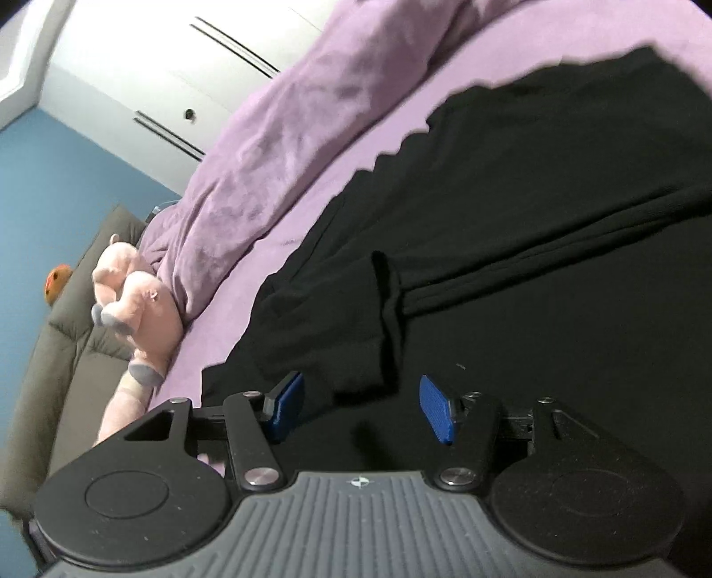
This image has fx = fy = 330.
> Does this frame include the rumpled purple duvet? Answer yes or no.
Yes
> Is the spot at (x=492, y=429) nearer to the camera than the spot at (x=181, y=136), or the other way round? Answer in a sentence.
It's the spot at (x=492, y=429).
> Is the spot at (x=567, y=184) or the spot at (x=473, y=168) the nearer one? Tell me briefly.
Closer: the spot at (x=567, y=184)
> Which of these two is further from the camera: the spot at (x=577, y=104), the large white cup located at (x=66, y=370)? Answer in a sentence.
I don't see a large white cup.
